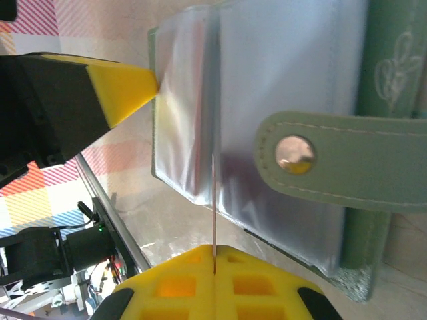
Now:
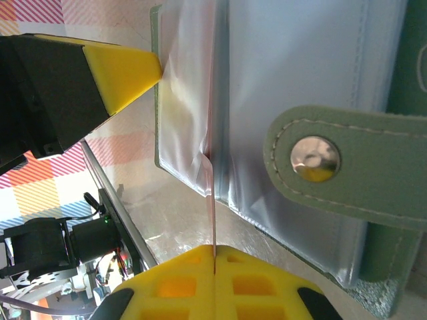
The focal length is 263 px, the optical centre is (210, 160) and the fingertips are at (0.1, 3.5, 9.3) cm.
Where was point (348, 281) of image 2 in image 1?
[331, 271]
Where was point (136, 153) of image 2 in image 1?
[130, 162]
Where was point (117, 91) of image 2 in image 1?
[117, 105]
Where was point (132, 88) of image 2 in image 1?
[131, 102]
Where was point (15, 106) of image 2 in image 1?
[19, 119]
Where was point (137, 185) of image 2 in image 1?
[132, 193]
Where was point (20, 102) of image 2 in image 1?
[24, 115]
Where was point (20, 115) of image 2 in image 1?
[23, 127]
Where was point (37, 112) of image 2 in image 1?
[41, 125]
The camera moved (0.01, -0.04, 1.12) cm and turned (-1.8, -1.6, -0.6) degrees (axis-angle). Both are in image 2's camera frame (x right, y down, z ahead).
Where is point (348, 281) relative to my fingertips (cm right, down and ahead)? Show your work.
Same point in image 1: (331, 271)
Lens distortion: small
Without the rotation = (331, 271) rotated by (1.8, 1.6, 0.6) degrees = (337, 264)
Disparity in y = 264 - 281 = -17 px
Pixels from centre = 264 - 160 = 104 px
Depth = (focal length * move down - pixels from centre * move ahead) / disparity = (263 * (-0.04) - 104 * 1.12) / (-17) = (-10.52 - 116.48) / (-17) = -127 / (-17) = 7.5 cm
Right of the camera = (x - centre x) * depth / focal length = (348 - 210) * 7.5 / 263 = 3.9 cm
Down from the camera = (y - centre y) * depth / focal length = (281 - 160) * 7.5 / 263 = 3.5 cm
Offset = (right, down, depth) - fingertips = (3.9, 3.5, 7.5) - (0.1, 3.5, 9.3) = (3.8, 0.0, -1.8) cm
Between the fingers? maybe
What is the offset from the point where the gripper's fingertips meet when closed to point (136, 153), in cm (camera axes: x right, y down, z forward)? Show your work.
Same point in image 1: (130, 162)
Lens distortion: small
Without the rotation = (130, 162) rotated by (1.8, 1.6, 0.6) degrees = (138, 153)
Disparity in x = 138 - 136 = 2 px, too small to triangulate
Depth by eye ~ 26.9 cm
Right of the camera = (x - centre x) * depth / focal length = (136 - 210) * 26.9 / 263 = -7.6 cm
Down from the camera = (y - centre y) * depth / focal length = (153 - 160) * 26.9 / 263 = -0.7 cm
Offset = (right, down, depth) - fingertips = (-7.6, -0.7, 26.9) - (0.1, 3.5, 9.3) = (-7.7, -4.2, 17.6) cm
Between the fingers? no
